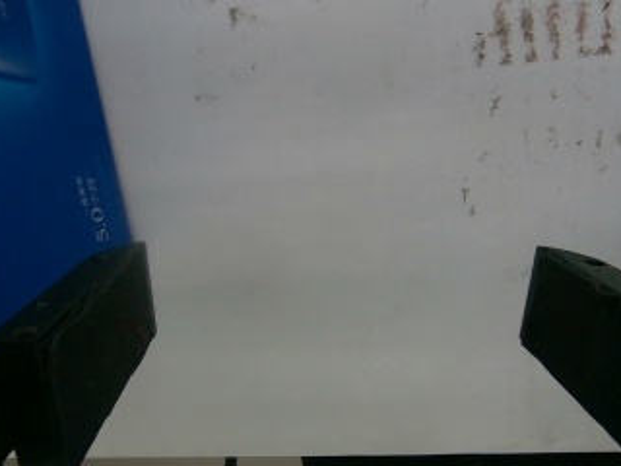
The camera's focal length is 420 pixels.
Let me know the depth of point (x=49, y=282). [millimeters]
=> ~164 mm
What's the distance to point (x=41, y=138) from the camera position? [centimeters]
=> ~16.6 cm
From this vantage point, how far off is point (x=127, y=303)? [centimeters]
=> ~8.1 cm
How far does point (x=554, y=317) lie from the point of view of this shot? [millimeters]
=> ~88 mm
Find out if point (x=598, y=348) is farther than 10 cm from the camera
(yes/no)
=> No
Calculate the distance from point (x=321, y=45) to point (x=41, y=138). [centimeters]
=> ~13.1 cm
